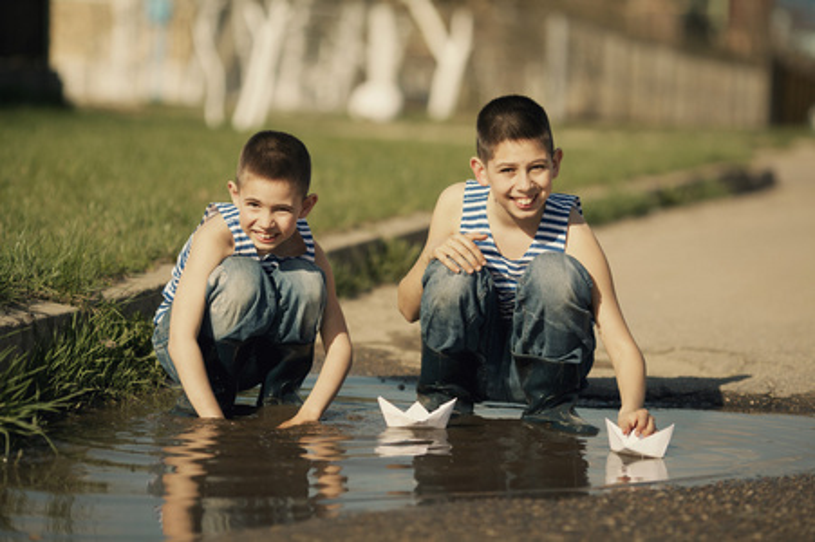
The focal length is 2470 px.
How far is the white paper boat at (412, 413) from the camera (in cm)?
664.5
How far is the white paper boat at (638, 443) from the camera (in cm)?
617.9
